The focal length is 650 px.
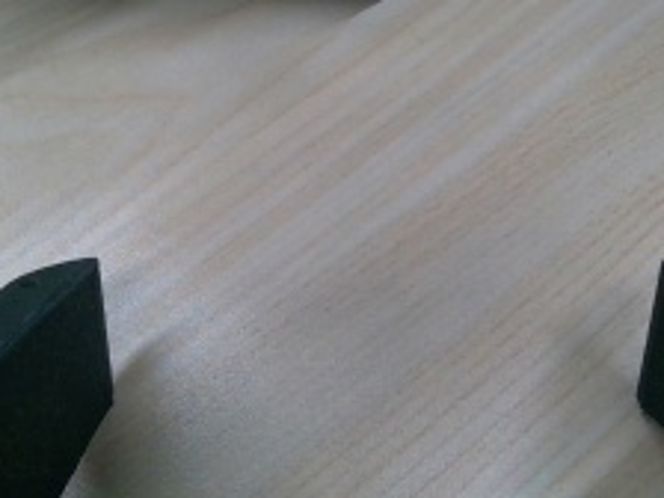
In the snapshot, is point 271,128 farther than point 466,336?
Yes

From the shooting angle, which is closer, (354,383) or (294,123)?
(354,383)

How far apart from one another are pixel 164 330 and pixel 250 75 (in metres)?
0.058

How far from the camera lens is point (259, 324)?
4.21 inches

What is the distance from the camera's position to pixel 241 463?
0.314ft

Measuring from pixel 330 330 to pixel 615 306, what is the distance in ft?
0.158

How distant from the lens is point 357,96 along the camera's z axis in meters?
0.132

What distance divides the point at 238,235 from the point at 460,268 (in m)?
0.040

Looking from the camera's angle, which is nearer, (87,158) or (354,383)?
(354,383)

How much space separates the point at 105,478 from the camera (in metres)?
0.087

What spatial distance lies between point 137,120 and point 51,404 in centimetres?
7.1

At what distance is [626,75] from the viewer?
136mm

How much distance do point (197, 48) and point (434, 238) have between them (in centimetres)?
6.7

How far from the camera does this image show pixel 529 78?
0.444 feet

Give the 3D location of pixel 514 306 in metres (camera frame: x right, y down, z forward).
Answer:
(0.031, 0.010, 0.109)

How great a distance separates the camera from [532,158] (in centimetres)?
12.5

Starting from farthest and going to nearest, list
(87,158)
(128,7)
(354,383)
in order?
(128,7) > (87,158) > (354,383)

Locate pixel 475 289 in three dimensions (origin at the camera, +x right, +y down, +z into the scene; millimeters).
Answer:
(24, 7, 110)

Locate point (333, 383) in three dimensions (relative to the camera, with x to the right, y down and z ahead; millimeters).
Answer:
(0, 21, 102)

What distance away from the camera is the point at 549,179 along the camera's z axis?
122 mm

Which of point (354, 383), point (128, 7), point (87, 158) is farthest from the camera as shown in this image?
point (128, 7)

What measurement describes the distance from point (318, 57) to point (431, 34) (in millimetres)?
26

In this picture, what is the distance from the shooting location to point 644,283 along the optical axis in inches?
4.39
